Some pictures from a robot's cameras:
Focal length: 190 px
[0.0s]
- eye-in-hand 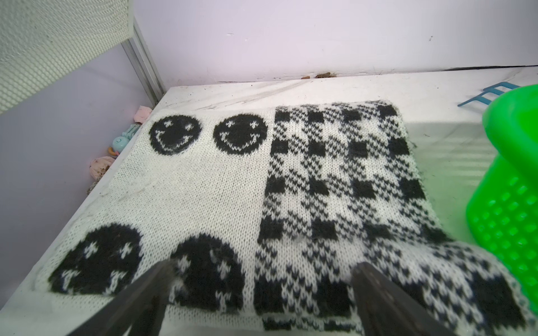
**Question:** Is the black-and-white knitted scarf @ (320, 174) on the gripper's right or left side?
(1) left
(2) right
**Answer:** (2) right

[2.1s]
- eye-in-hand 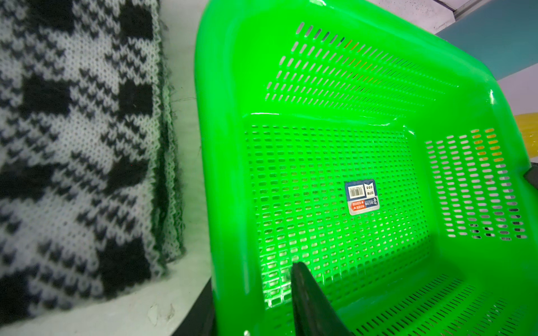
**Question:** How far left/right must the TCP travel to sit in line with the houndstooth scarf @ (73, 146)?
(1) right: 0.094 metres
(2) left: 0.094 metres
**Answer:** (2) left: 0.094 metres

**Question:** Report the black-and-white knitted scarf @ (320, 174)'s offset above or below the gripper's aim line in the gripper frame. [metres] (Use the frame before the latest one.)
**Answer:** up: 0.002 metres

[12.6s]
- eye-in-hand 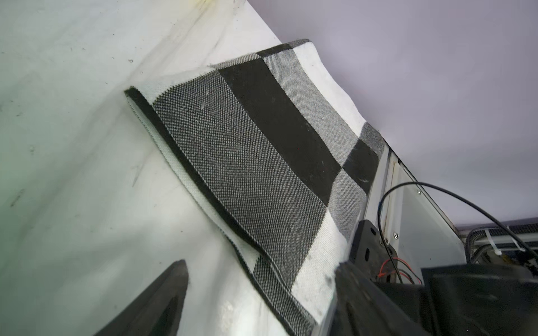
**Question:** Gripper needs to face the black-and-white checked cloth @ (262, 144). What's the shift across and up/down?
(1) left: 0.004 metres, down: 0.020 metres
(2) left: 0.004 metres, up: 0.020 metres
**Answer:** (2) left: 0.004 metres, up: 0.020 metres

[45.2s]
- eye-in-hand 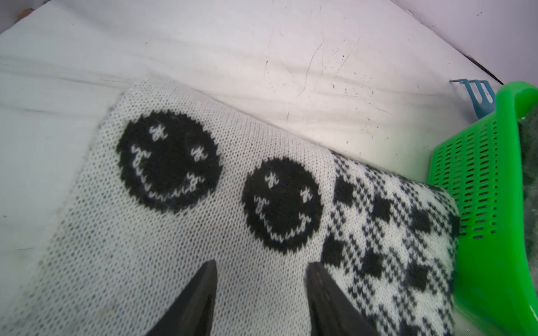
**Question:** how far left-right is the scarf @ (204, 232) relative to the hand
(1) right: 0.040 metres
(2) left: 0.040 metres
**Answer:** (2) left: 0.040 metres

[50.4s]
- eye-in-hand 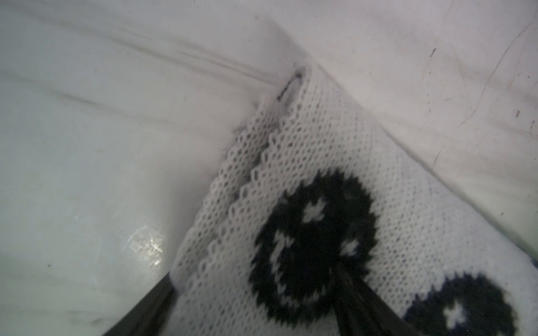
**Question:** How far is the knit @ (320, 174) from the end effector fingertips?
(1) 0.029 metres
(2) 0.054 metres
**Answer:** (2) 0.054 metres

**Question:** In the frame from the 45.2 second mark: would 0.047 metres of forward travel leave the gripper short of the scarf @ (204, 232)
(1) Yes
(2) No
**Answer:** (2) No

